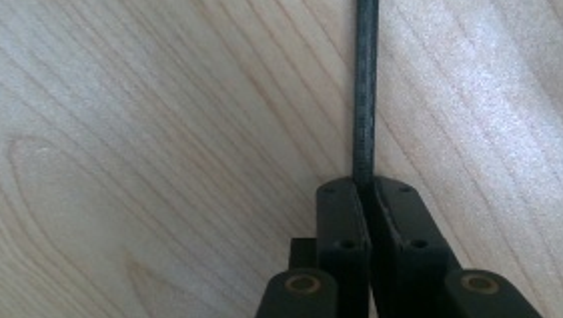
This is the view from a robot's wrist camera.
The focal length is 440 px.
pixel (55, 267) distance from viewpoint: 4.7 in.
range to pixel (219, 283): 4.6 in.
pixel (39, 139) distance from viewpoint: 4.4 in.
